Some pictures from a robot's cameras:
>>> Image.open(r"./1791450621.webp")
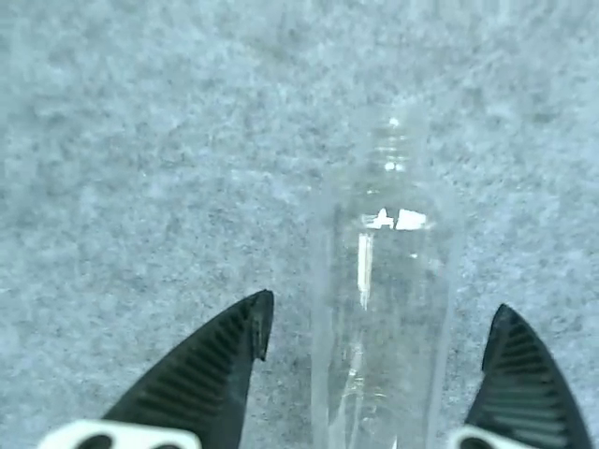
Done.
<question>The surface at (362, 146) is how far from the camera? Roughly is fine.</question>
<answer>13 centimeters.</answer>
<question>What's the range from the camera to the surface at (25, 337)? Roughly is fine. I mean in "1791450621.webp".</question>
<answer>15 centimeters.</answer>
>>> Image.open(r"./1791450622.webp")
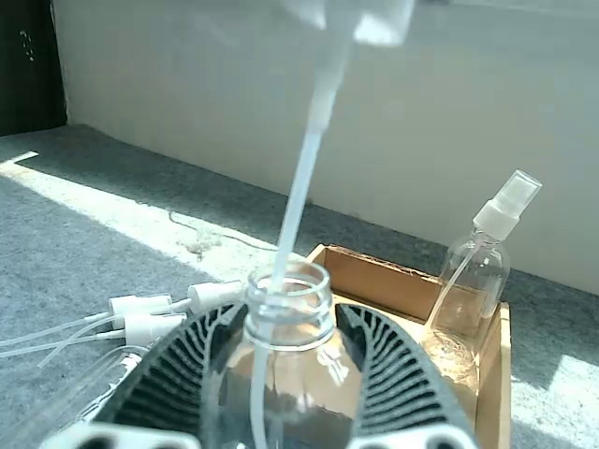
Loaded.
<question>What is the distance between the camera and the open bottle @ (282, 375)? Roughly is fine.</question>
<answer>10 centimeters.</answer>
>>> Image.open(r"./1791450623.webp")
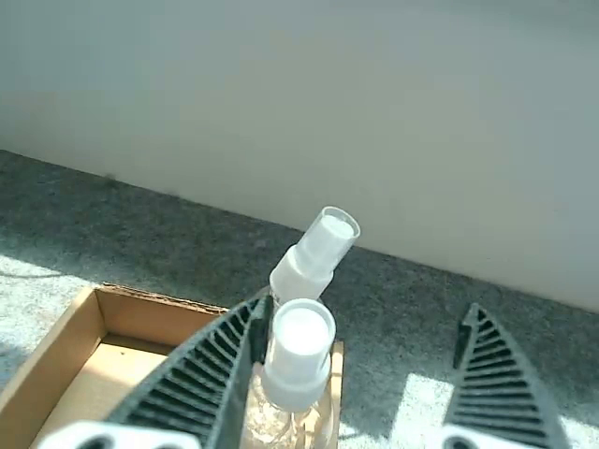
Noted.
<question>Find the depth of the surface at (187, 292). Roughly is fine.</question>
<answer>31 centimeters.</answer>
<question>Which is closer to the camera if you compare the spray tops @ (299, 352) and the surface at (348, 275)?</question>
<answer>The spray tops @ (299, 352).</answer>
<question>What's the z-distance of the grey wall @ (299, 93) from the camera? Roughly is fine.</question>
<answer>31 centimeters.</answer>
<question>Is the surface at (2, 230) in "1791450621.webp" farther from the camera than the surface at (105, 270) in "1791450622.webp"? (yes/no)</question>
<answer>No.</answer>
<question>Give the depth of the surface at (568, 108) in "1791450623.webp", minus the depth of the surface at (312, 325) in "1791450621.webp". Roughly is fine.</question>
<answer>13 centimeters.</answer>
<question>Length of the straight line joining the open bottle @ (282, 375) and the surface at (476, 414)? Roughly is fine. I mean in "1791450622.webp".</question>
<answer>22 centimeters.</answer>
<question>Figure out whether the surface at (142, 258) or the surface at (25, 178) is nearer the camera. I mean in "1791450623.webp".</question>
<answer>The surface at (142, 258).</answer>
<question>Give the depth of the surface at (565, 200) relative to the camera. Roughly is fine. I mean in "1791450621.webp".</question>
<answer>14 centimeters.</answer>
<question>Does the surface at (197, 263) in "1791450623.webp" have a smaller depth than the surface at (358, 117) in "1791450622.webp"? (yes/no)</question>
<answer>Yes.</answer>
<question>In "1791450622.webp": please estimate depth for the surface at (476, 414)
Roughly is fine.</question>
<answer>27 centimeters.</answer>
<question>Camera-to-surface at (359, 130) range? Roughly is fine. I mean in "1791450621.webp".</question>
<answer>13 centimeters.</answer>
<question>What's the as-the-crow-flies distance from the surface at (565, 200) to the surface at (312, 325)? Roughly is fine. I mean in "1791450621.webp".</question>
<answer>9 centimeters.</answer>
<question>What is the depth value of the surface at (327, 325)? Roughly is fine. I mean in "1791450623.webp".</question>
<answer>12 centimeters.</answer>
